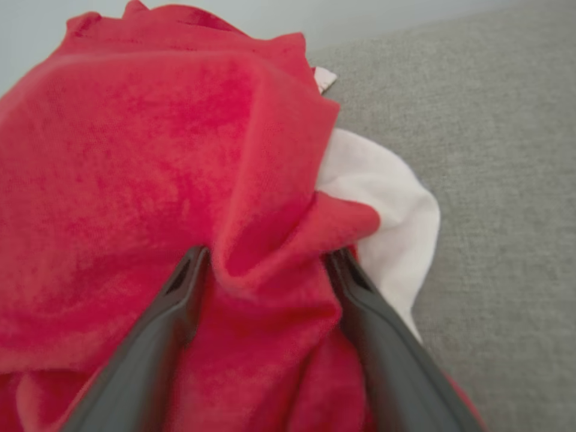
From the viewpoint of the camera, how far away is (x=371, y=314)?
8.1 centimetres

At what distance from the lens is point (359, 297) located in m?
0.083

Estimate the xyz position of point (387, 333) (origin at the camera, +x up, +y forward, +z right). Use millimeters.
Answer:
(-29, 75, 24)

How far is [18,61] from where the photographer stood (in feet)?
1.386

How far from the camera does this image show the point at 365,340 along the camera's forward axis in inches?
3.05

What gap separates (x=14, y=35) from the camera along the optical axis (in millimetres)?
380

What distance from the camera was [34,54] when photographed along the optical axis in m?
0.411

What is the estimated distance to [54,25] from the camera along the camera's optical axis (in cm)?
36.4

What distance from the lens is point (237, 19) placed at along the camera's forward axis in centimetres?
32.9

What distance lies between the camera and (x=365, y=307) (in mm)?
82
